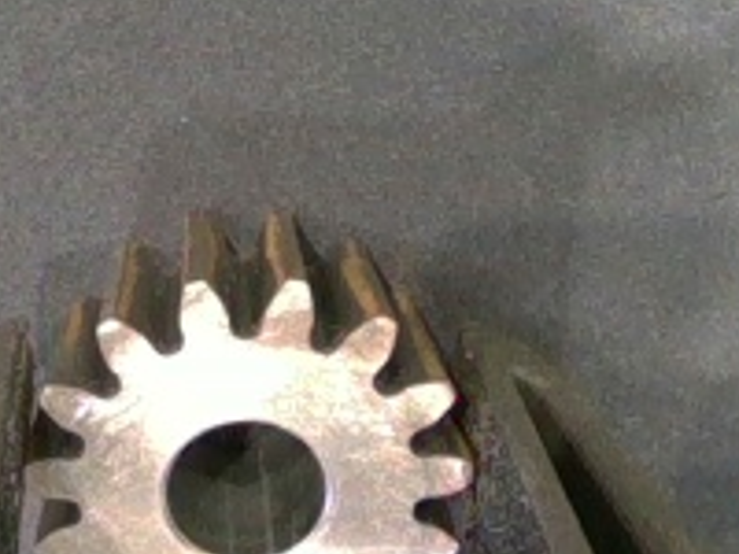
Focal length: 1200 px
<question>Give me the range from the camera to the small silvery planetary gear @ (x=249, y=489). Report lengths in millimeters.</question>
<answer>126 mm.</answer>
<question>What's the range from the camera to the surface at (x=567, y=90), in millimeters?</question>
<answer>128 mm.</answer>
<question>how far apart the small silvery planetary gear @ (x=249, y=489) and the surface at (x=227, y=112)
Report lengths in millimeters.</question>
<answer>39 mm.</answer>
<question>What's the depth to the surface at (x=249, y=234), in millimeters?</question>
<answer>128 mm.</answer>
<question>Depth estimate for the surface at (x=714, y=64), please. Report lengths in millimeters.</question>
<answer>130 mm.</answer>
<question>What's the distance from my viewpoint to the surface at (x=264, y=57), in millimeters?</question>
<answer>123 mm.</answer>
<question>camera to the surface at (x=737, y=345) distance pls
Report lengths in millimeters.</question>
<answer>140 mm.</answer>
